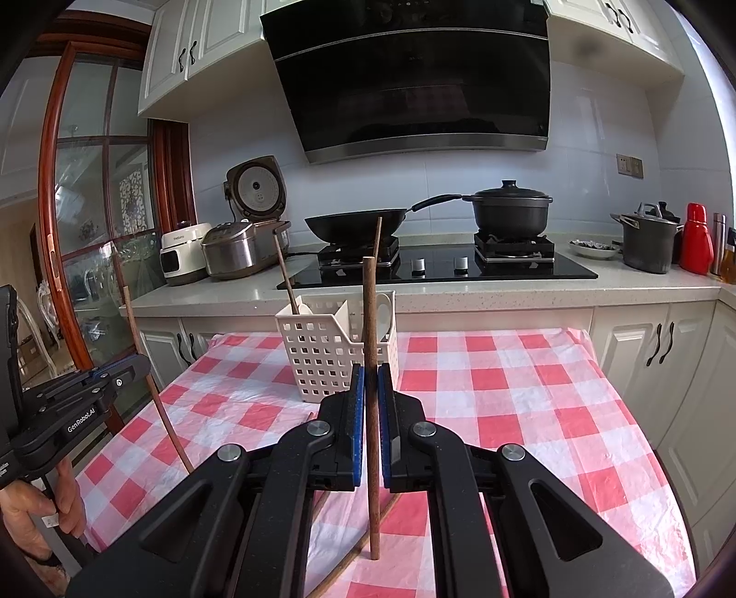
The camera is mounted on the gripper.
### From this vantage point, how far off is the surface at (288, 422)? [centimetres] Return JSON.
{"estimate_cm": 37.6}

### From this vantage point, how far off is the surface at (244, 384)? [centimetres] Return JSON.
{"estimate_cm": 47.6}

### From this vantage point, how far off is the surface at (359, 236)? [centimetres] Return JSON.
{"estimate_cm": 78.2}

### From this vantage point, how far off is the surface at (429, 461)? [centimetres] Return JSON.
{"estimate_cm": 6.6}

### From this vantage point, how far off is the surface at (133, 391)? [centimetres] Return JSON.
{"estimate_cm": 144.9}

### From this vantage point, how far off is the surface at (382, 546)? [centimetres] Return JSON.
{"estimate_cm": 19.2}

